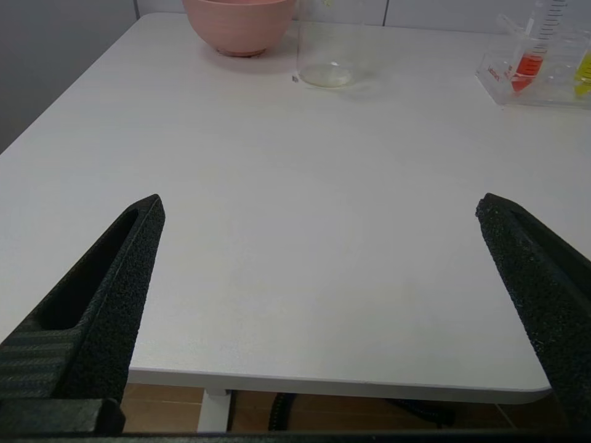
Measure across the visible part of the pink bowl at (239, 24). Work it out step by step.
Physical size ≈ 11.8 cm
Opposite edges: (192, 28), (288, 28)
Size in pixels = 288 − 192 = 96 px
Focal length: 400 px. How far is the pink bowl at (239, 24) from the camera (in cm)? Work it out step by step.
Distance from the camera = focal length × physical size / size in pixels = 400 × 11.8 / 96 = 49.2 cm
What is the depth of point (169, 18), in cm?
58.6
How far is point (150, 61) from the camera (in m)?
0.483
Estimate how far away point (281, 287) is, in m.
0.260
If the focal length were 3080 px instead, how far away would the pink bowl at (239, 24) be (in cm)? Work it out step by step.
Distance from the camera = focal length × physical size / size in pixels = 3080 × 11.8 / 96 = 378.6 cm
